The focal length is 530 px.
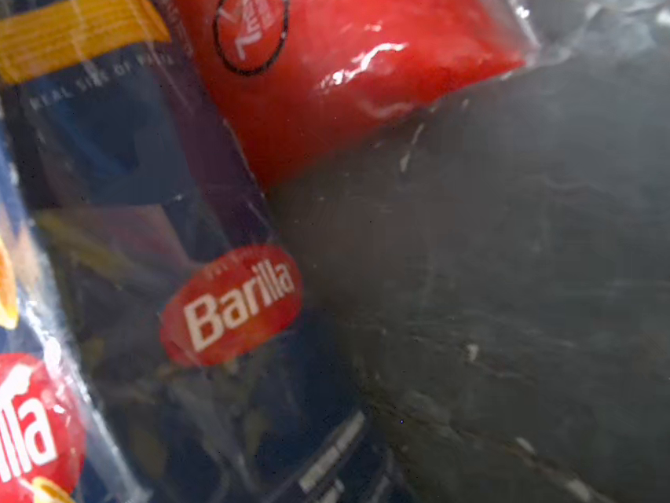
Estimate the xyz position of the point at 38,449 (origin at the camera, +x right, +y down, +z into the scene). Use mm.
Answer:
(-59, 37, 93)

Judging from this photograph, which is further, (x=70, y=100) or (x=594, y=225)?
(x=594, y=225)

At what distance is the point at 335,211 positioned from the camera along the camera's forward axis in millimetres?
142

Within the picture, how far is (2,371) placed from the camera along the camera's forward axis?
0.307 feet

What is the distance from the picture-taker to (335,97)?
0.12 meters

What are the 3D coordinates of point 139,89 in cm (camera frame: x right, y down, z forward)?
(-3.8, -2.9, 9.7)

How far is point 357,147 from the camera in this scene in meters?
0.14

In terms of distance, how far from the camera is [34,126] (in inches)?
3.07

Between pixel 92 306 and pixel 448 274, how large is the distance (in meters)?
0.08

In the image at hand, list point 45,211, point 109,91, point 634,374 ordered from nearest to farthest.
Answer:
point 45,211
point 109,91
point 634,374

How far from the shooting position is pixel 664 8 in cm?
11.2

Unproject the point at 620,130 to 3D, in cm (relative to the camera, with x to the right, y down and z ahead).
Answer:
(5.2, -2.1, 11.5)

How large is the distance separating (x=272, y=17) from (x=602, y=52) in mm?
65

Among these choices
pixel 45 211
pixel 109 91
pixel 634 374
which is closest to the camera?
pixel 45 211

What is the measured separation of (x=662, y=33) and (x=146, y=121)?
0.10 m

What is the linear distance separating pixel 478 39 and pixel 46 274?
0.09m

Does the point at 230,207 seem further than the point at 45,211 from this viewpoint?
Yes

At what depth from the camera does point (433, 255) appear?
13.1 cm

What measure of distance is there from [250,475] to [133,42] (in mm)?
81

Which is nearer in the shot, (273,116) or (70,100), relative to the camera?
(70,100)

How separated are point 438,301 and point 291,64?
6.1cm

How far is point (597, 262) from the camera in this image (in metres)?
0.12

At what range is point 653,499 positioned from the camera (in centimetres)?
11.3
